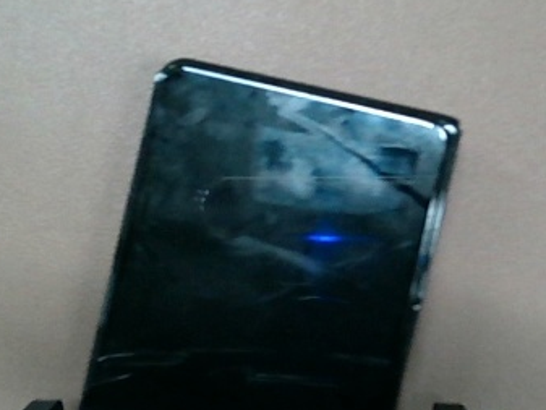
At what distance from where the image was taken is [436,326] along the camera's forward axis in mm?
158

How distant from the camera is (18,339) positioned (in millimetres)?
159

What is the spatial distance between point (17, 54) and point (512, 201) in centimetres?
12.9

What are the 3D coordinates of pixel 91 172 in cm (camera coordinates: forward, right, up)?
(15.7, -4.5, 0.8)

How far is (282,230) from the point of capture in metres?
0.144

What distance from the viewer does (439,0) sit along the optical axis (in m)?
0.155

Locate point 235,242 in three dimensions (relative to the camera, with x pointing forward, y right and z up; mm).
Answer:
(145, -8, -8)

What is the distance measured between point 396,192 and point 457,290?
0.110 ft

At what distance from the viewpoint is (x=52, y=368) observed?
0.522 ft

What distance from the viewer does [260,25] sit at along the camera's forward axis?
15.6 cm

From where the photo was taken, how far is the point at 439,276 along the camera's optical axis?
0.515 feet

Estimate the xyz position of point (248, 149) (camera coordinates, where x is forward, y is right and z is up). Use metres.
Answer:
(0.144, -0.005, 0.013)

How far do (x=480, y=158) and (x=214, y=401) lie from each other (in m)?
0.088

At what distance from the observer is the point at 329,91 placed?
145mm

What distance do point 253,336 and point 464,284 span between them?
5.5 centimetres

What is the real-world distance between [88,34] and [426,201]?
9.2cm

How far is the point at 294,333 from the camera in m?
0.145

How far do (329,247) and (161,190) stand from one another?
0.041 m
